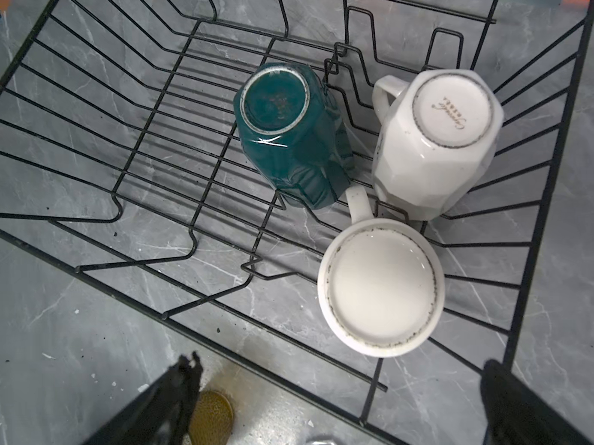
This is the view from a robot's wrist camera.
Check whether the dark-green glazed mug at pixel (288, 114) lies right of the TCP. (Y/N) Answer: N
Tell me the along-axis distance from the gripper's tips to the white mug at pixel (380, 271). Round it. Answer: roughly 9 centimeters
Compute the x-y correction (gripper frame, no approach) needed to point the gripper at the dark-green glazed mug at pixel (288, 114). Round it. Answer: left: 3 centimeters, up: 6 centimeters
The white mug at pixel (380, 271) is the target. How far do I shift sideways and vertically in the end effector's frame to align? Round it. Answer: right: 3 centimeters, down: 3 centimeters
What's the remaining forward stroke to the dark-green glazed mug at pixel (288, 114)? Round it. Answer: roughly 13 centimeters
